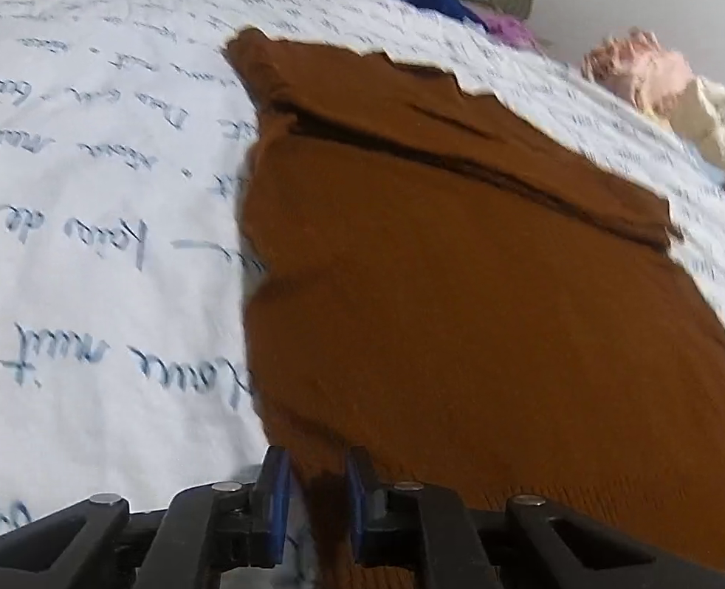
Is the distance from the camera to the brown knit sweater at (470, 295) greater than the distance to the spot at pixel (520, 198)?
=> No.
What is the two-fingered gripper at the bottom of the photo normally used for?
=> It is used for grasping and moving objects.
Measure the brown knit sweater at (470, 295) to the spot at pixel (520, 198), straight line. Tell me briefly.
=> That's roughly 16 cm.
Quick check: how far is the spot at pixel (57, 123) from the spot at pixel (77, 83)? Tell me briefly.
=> 6 cm or so.
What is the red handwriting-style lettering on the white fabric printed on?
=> The lettering is printed on the white fabric, but it is dark blue rather than red.
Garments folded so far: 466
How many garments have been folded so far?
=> 466 garments
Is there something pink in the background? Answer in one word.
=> Yes
